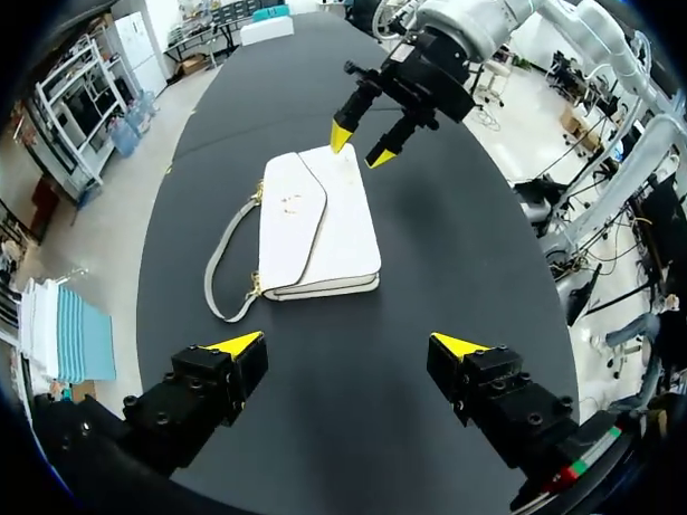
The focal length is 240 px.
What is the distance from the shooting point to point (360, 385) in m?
0.247

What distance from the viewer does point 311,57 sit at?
25.22 inches

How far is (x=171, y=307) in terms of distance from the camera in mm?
287

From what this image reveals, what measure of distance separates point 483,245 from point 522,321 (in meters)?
0.133

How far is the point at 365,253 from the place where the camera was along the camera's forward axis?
252 millimetres

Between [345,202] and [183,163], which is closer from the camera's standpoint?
[345,202]

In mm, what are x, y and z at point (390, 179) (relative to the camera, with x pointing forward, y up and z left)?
(367, 128, -76)

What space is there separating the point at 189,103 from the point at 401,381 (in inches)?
144.42

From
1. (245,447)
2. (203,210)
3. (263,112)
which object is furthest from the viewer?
(263,112)

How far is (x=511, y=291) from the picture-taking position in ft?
0.936

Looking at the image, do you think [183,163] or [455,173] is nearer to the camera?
[455,173]

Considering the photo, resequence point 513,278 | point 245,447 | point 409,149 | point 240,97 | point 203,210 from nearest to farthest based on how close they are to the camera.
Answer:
point 245,447 < point 513,278 < point 203,210 < point 409,149 < point 240,97

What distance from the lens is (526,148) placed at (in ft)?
5.034

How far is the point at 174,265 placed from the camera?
0.315 meters

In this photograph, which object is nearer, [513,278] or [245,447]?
[245,447]

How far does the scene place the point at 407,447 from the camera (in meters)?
0.210

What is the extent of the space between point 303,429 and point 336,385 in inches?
2.84

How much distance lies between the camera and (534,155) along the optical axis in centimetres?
149.6

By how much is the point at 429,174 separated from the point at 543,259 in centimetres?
25.7

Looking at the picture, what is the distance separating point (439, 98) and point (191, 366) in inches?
10.42

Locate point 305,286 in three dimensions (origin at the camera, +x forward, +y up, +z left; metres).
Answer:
(0.248, -0.031, 0.040)

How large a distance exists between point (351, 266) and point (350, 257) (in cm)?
1.0

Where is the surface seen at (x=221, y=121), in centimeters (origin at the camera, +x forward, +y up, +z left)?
(47.4, 34.8, 31.3)
